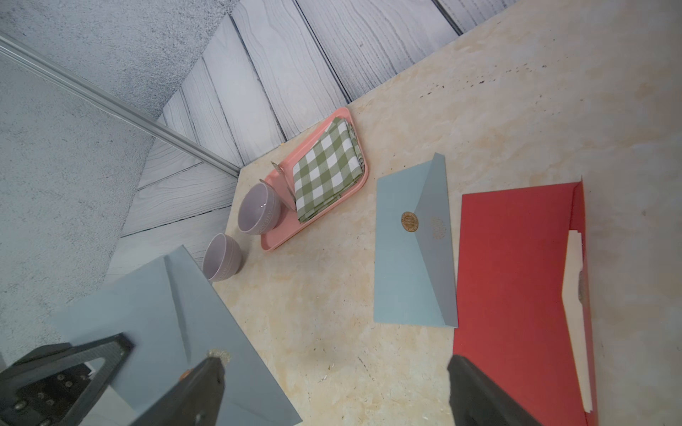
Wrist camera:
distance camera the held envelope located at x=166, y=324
About 197 millimeters

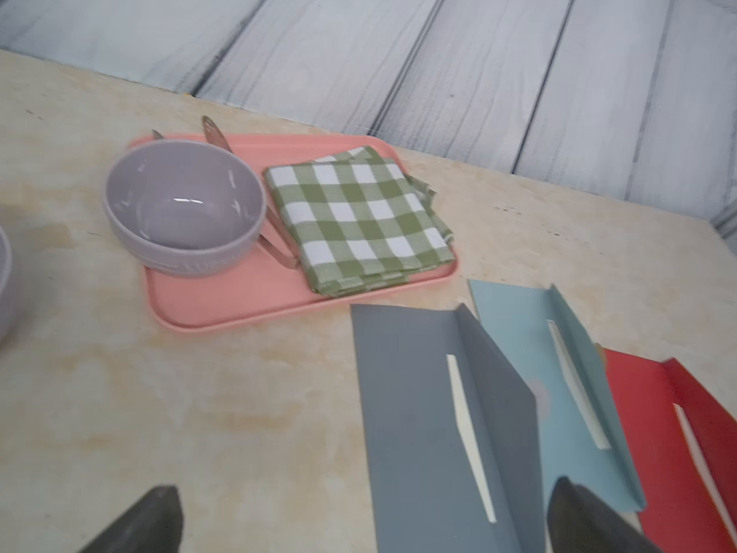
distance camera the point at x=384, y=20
About 450 millimeters

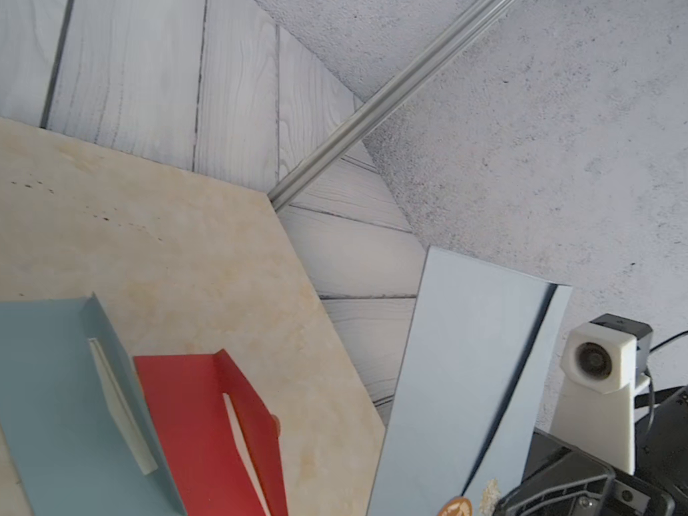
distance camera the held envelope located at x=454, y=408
About 173 millimeters

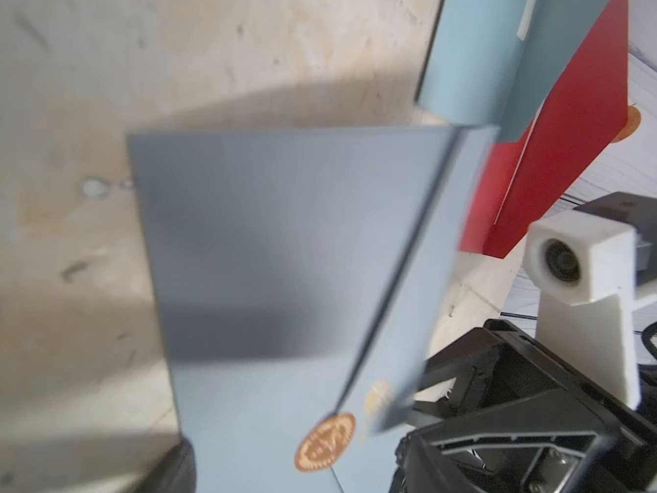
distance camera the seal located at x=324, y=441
About 130 millimeters

